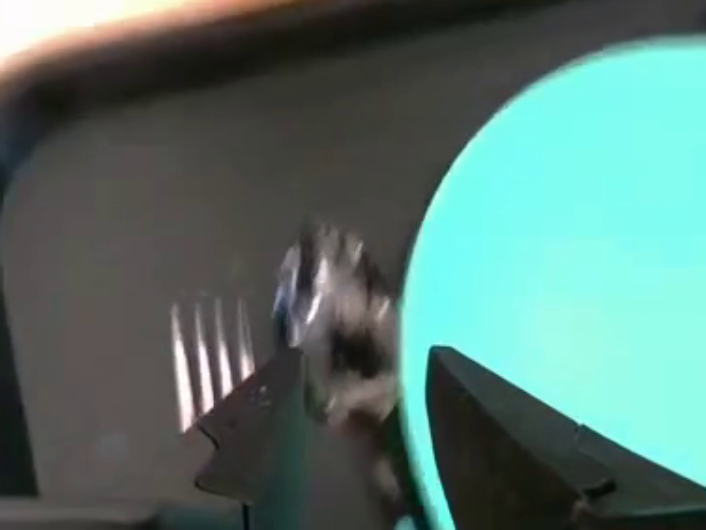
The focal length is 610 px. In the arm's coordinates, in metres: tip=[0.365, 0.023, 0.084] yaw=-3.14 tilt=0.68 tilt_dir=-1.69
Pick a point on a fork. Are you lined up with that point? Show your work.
Fork: at (210, 369)
Spot straight below the gripper: (314, 428)
Gap right in the image ≈ -0.034 m
Gap up in the image ≈ 0.019 m
Image right, in the arm's axes = (cos(yaw), sin(yaw)) = (cos(-3.14), sin(-3.14)) = (-1.000, -0.002)
Image up, in the arm's axes = (-sin(yaw), cos(yaw)) = (0.002, -1.000)
Move = gap right × image right + gap up × image up = -0.034 × (-1.000, -0.002) + 0.019 × (0.002, -1.000) = (0.034, -0.019) m
Target = tip + move = (0.365, 0.023) + (0.034, -0.019) = (0.399, 0.004) m
Length of the move = √(0.034² + (-0.019)²) = 0.039 m
Lined up (within 0.02 m)? 0.039 ≥ 0.02, so no
